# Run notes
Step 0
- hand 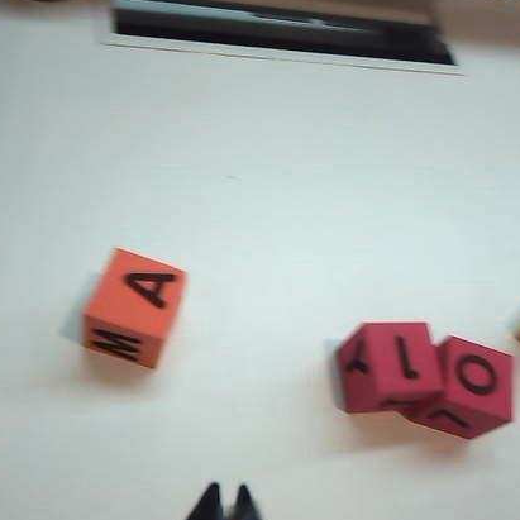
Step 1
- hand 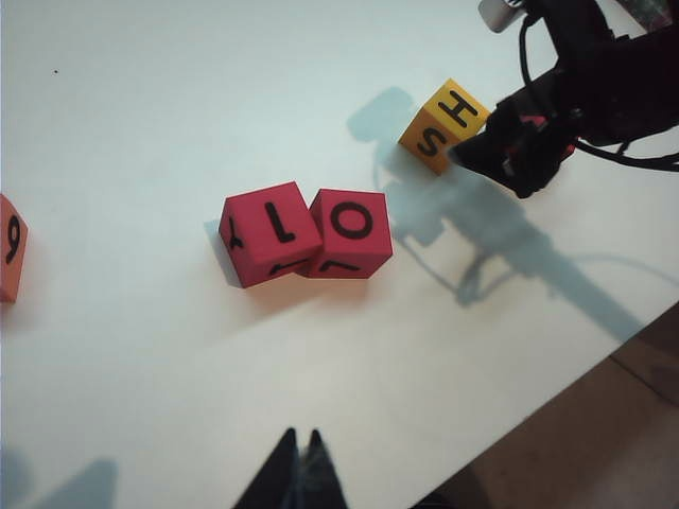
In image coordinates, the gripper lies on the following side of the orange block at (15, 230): right.
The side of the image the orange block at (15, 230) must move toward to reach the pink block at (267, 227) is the right.
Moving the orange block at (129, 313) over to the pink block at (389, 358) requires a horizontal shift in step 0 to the right.
